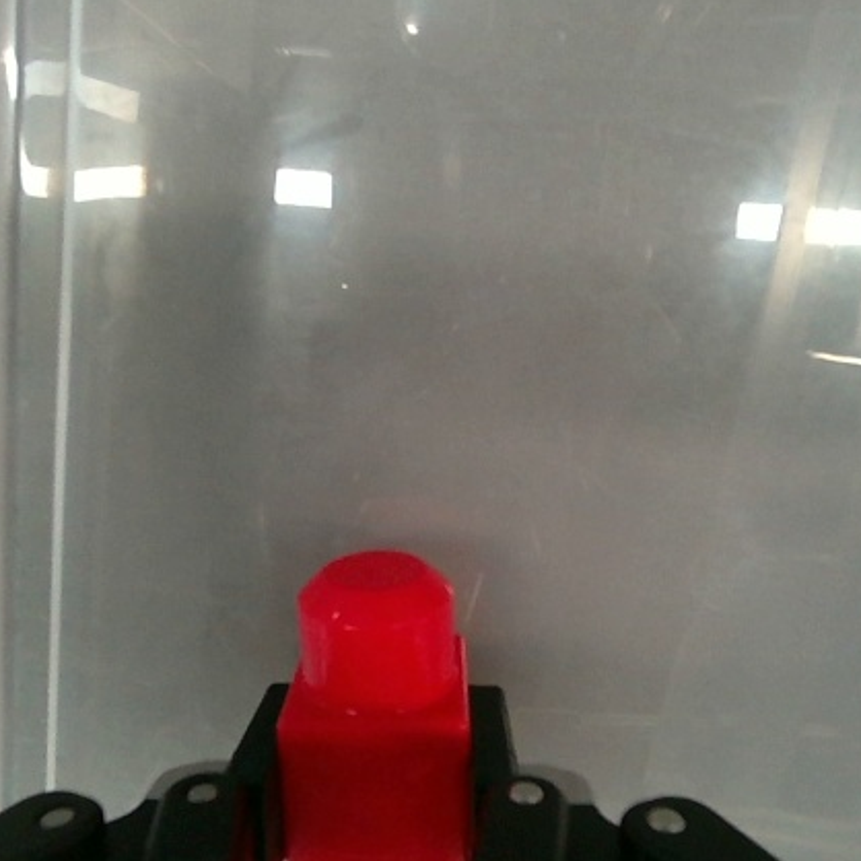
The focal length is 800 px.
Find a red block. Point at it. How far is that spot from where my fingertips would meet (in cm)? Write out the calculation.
Where the fingertips would meet: at (382, 763), depth ≈ 16.4 cm
Red block: at (373, 633), depth ≈ 12.6 cm
Forward = object depth - fingertip depth = 12.6 - 16.4 = -3.8 cm
Right of the fingertips ≈ 0.1 cm
Down from the fingertips ≈ -3.5 cm
Total distance = √(forward² + right² + down²) = √((-3.8)² + 0.1² + (-3.5)²) = 5.2 cm
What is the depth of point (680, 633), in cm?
15.0
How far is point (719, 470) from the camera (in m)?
0.141
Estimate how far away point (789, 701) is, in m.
0.151
